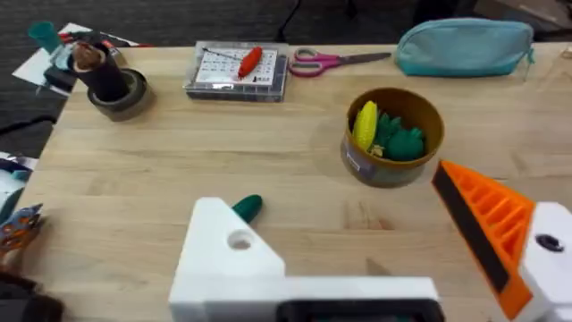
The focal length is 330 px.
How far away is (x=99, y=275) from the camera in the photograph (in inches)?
19.53

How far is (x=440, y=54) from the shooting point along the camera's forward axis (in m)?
0.620

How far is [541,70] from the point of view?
654mm

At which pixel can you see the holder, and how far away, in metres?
[109, 85], 0.628 metres

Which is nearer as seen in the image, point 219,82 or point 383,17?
point 219,82

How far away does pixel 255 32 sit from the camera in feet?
7.341

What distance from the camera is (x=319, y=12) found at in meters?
2.281

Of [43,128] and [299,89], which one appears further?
[43,128]

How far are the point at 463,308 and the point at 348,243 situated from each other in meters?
0.169

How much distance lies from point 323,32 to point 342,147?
1832 millimetres

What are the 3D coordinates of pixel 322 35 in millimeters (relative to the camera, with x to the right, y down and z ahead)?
(256, -855, 2162)

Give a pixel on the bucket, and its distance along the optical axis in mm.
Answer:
[393,133], 516 mm

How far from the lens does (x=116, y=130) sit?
2.141 ft

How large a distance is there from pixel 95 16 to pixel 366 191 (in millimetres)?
2750

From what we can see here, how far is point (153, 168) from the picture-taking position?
23.53 inches

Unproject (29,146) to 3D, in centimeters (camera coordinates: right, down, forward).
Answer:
(-137.7, -9.8, 176.7)

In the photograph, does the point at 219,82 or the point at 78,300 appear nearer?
the point at 78,300

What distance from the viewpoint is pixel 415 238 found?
487mm

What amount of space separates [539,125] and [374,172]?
349 millimetres

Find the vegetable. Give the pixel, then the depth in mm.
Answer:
(247,208), 500 mm
